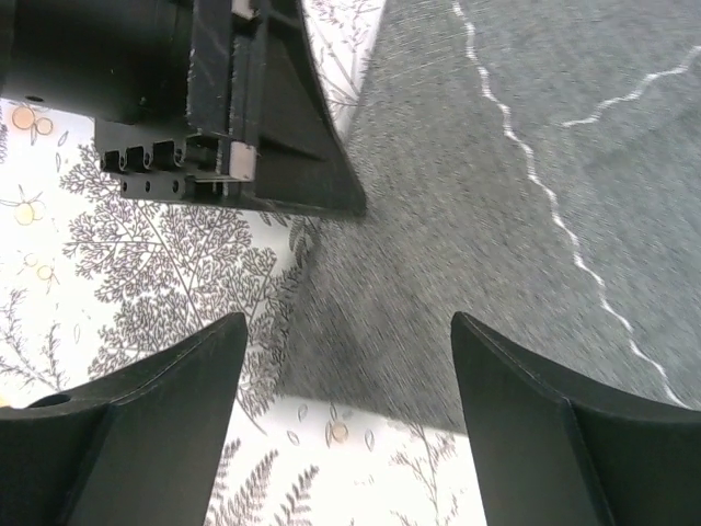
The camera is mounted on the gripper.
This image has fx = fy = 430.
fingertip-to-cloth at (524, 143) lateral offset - 0.083 metres right
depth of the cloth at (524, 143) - 0.203 metres
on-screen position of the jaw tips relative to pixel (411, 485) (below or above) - above
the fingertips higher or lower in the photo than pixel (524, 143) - lower
